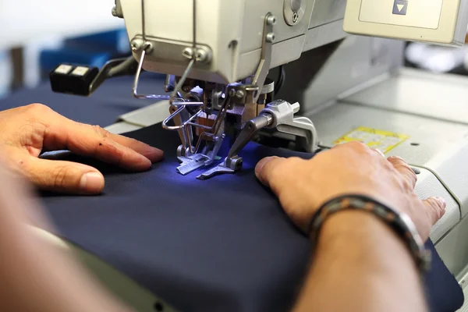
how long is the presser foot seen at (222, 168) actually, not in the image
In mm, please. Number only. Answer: 32
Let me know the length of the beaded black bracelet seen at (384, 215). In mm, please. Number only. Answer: 63
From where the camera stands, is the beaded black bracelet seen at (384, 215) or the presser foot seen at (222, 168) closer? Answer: beaded black bracelet
